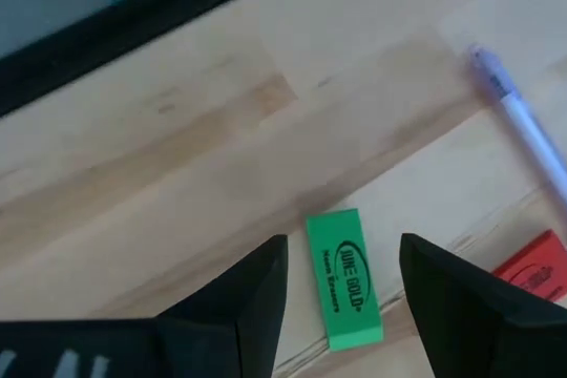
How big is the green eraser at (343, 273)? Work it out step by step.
Actual size ≈ 4.8 cm
Edges: (332, 213), (357, 345)
Size in the image = √((357 − 332)² + (345 − 213)²) = 134 px
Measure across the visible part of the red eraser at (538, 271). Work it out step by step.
Actual size ≈ 2.3 cm
Edges: (521, 249), (559, 298)
Size in the image = √((559 − 521)² + (298 − 249)²) = 62 px
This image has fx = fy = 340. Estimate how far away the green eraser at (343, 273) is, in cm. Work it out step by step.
Depth = focal length × actual size / size in the image = 340 × 4.8 / 134 = 12.2 cm
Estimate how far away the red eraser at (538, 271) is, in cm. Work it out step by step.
Depth = focal length × actual size / size in the image = 340 × 2.3 / 62 = 12.6 cm
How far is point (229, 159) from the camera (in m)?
0.130
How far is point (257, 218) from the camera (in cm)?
12.8
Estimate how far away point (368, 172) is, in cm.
13.5
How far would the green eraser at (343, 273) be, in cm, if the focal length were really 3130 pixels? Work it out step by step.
Depth = focal length × actual size / size in the image = 3130 × 4.8 / 134 = 112.1 cm
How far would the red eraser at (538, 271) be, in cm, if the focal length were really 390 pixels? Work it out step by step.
Depth = focal length × actual size / size in the image = 390 × 2.3 / 62 = 14.5 cm
